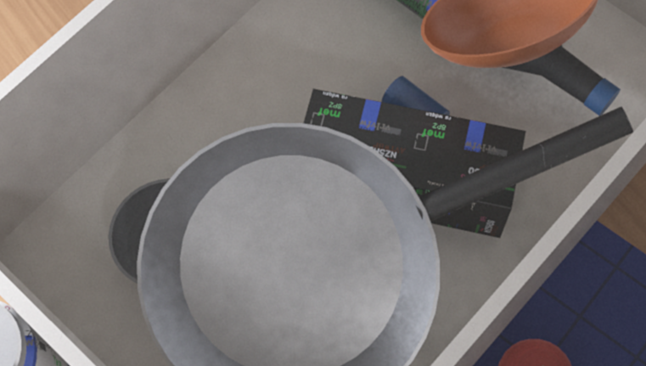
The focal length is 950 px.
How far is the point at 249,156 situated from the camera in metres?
0.779

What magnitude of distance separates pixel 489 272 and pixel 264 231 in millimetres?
203

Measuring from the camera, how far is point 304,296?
0.795m

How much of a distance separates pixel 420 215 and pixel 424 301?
71 millimetres

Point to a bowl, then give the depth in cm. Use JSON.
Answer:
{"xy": [507, 20], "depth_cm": 83.6}

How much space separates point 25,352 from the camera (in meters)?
0.688

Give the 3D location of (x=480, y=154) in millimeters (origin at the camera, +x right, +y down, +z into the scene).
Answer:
(132, -24, 800)

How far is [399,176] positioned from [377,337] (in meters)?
0.144

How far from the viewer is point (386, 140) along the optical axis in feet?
2.652

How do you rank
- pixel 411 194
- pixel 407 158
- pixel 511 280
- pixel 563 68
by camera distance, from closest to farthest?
pixel 511 280 < pixel 411 194 < pixel 407 158 < pixel 563 68

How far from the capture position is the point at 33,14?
3.160 feet

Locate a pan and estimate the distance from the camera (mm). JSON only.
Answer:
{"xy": [309, 256], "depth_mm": 792}

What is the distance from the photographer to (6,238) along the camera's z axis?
2.849 ft

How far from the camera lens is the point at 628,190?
0.864 m

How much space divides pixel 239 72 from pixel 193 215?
0.189m

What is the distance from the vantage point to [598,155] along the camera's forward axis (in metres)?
0.875

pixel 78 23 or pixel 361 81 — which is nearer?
pixel 78 23

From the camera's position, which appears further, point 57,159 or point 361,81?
point 361,81

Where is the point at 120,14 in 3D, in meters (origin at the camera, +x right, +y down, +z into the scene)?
(-0.166, -0.139, 0.784)
